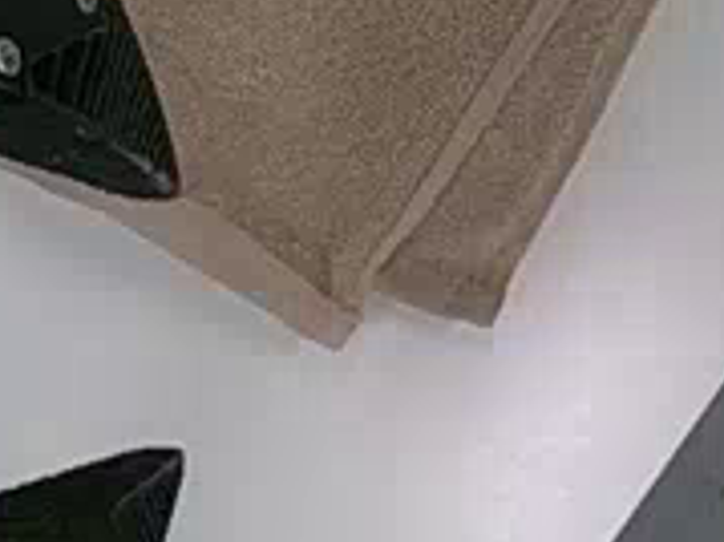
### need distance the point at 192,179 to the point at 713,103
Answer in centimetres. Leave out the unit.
17.0

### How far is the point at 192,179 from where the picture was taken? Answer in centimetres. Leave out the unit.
26.3

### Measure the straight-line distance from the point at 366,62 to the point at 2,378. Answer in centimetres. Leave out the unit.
14.9

